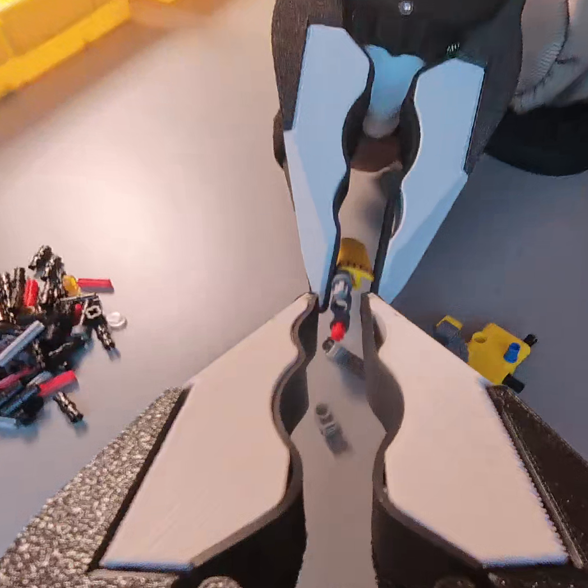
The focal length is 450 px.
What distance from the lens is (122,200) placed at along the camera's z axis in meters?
0.289

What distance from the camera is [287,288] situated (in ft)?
0.791

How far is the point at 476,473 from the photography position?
2.78 inches

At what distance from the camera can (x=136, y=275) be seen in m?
0.252

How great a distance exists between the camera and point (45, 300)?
0.761 feet

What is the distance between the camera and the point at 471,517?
0.063m

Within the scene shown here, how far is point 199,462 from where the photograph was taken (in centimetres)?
7.8

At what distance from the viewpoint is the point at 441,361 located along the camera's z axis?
0.328 ft

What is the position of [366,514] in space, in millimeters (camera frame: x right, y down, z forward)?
(29, 87, 166)

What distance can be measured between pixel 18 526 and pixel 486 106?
0.236m

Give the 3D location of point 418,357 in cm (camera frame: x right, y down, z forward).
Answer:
(3.0, 1.5, 10.3)

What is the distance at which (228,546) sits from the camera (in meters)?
0.063

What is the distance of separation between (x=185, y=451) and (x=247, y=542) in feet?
0.074

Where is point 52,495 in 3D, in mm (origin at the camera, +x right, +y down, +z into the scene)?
(-93, 80, 181)
